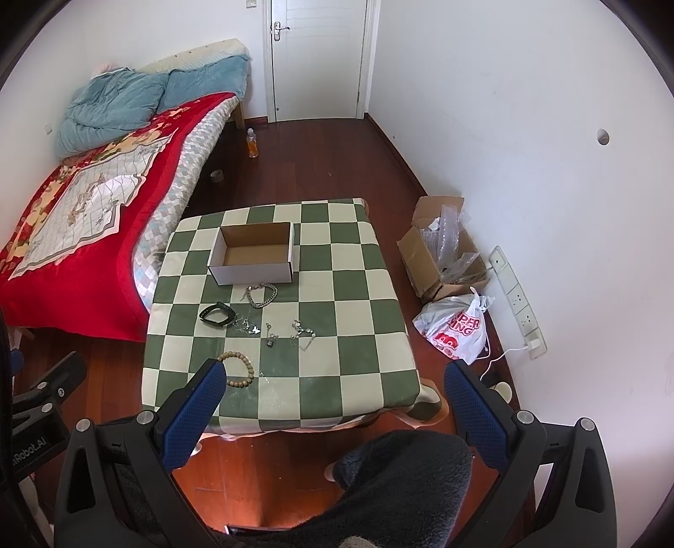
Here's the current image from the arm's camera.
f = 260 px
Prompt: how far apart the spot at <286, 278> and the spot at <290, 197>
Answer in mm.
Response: 996 millimetres.

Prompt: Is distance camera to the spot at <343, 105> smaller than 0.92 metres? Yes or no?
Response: No.

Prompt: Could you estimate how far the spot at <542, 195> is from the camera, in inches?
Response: 22.9 inches.

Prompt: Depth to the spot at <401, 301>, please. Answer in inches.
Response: 41.7 inches.

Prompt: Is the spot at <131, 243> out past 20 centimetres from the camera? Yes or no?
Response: Yes.

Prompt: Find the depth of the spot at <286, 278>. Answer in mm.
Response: 543 millimetres.

